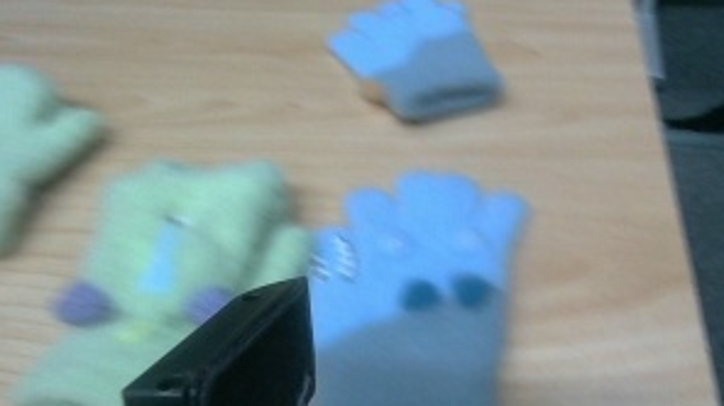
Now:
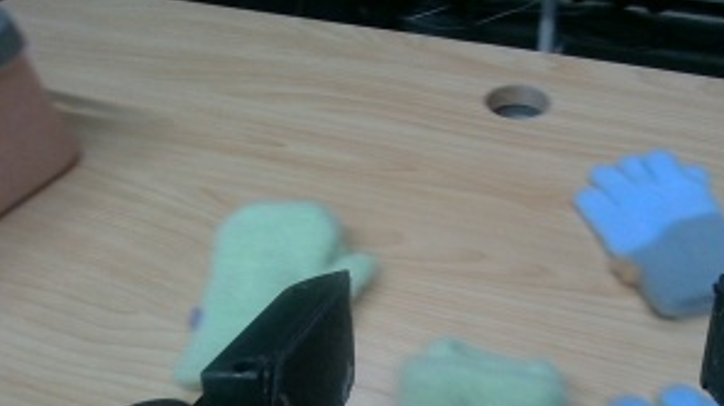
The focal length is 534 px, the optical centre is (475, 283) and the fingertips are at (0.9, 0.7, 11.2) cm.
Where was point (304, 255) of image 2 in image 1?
[7, 117]
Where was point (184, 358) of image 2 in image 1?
out of view
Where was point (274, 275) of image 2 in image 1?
out of view
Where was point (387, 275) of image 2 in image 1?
[122, 133]
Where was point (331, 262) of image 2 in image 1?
[45, 121]
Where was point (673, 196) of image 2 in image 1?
[428, 26]
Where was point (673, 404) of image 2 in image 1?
[406, 185]
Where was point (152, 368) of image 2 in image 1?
out of view
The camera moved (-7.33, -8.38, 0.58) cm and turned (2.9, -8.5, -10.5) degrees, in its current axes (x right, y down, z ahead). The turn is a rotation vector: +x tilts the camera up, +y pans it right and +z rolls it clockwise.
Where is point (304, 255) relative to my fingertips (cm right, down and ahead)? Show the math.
Same point in image 1: (7, 117)
Lens distortion: small
With the camera's turn undone = (7, 117) rotated by (-2.9, 8.5, 10.5) degrees = (167, 96)
Disparity in y = 96 - 255 = -159 px
Pixels from centre = 96 - 283 = -187 px
Depth = (focal length × move down - pixels from centre × move ahead) / disparity = (534 × (-8.38) - (-187) × 0.58) / (-159) = (-4474.92 - (-108.46)) / (-159) = -4366.46 / (-159) = 27.5 cm
Right of the camera = (x - centre x) × depth / focal length = (304 - 475) × 27.5 / 534 = -8.8 cm
Down from the camera = (y - centre y) × depth / focal length = (255 - 283) × 27.5 / 534 = -1.4 cm
Offset = (right, down, depth) - fingertips = (-8.8, -1.4, 27.5) - (0.9, 0.7, 11.2) = (-9.7, -2.1, 16.3) cm
Between the fingers? no
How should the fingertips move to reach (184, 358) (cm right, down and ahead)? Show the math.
Same point in image 1: out of view, so can't triangulate
Depth by eye ≈ 24.2 cm
Right of the camera = (x - centre x) × depth / focal length = (184 - 475) × 24.2 / 534 = -13.2 cm
Down from the camera = (y - centre y) × depth / focal length = (358 - 283) × 24.2 / 534 = 3.4 cm
Offset = (right, down, depth) - fingertips = (-13.2, 3.4, 24.2) - (0.9, 0.7, 11.2) = (-14.1, 2.7, 13.0) cm
Between the fingers? no
